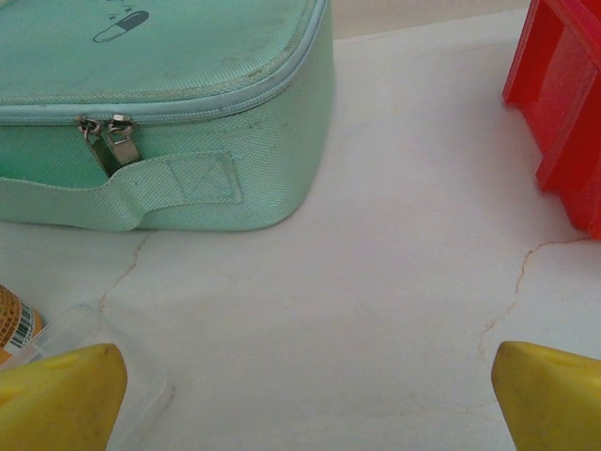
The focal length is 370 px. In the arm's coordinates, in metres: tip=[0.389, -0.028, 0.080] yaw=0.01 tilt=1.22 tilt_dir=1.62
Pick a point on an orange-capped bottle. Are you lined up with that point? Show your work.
Orange-capped bottle: pixel (20, 319)
Where the gripper would land, going straight down: (325, 436)
Gap right in the picture ≈ -0.140 m
Gap up in the picture ≈ 0.047 m
Picture right, in the arm's axes = (cos(yaw), sin(yaw)) = (cos(0.01), sin(0.01)) = (1.000, 0.010)
Picture up, in the arm's axes = (-sin(yaw), cos(yaw)) = (-0.010, 1.000)
Move = gap right * picture right + gap up * picture up = -0.140 * (1.000, 0.010) + 0.047 * (-0.010, 1.000) = (-0.140, 0.046) m
Target = tip + move = (0.389, -0.028) + (-0.140, 0.046) = (0.249, 0.018) m
Distance to move = sqrt((-0.140)^2 + 0.046^2) = 0.147 m
Lined up (within 0.02 m)? 0.147 >= 0.02, so no
